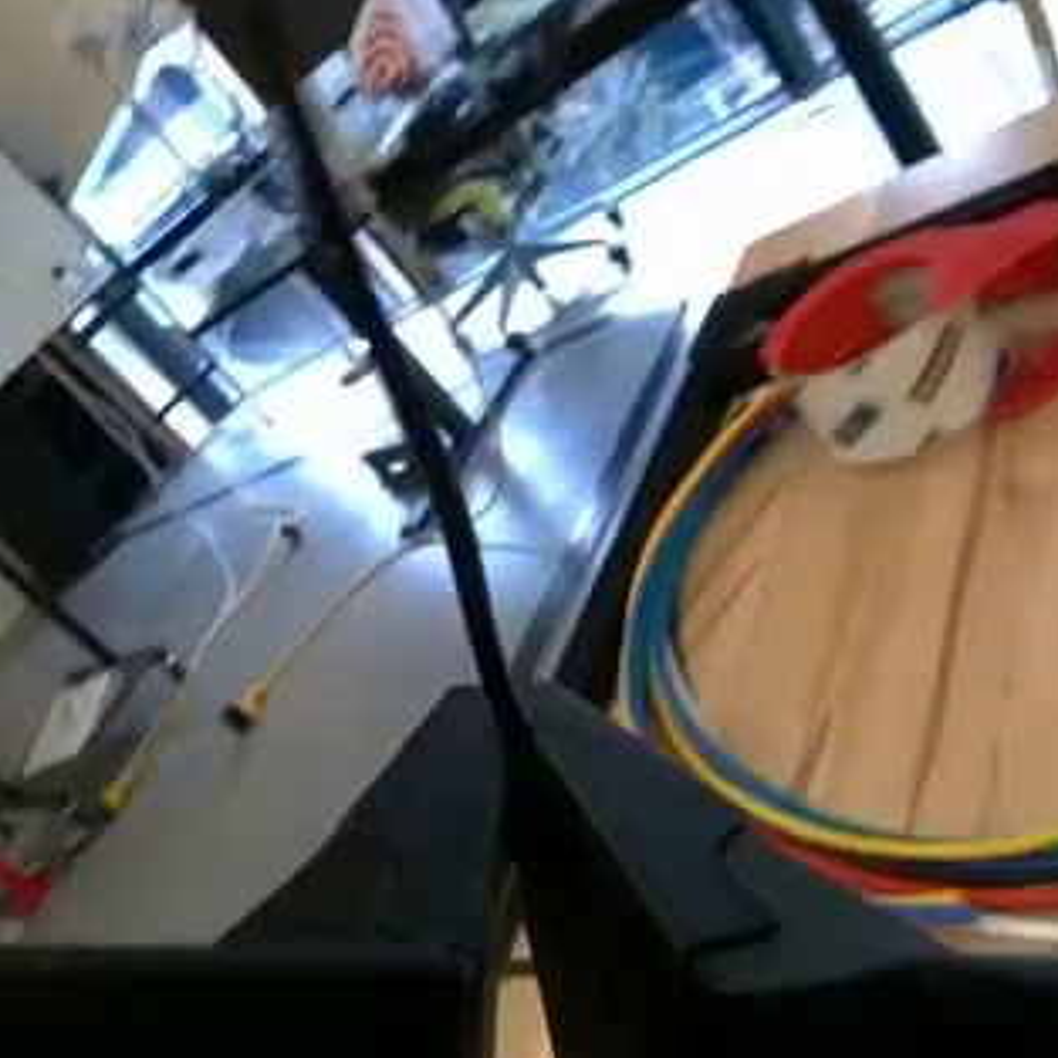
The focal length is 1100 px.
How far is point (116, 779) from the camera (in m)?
3.009
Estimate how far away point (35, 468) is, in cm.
442.6
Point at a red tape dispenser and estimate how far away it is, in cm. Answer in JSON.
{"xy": [958, 326], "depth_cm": 42.0}
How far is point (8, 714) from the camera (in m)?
3.787
